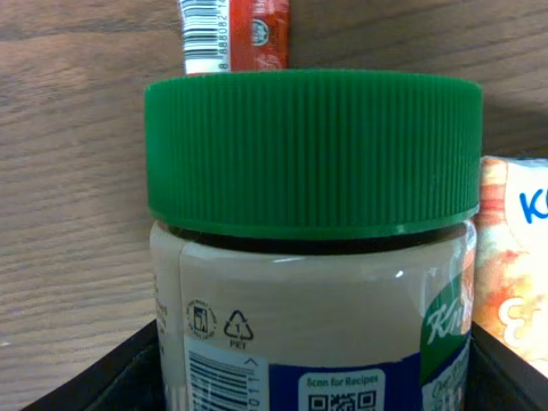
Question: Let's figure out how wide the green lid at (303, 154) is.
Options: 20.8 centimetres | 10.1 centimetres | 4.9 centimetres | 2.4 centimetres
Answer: 2.4 centimetres

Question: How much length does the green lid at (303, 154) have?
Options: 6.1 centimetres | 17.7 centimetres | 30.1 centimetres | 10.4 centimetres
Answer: 6.1 centimetres

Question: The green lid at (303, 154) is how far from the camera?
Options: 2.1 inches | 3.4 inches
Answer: 2.1 inches

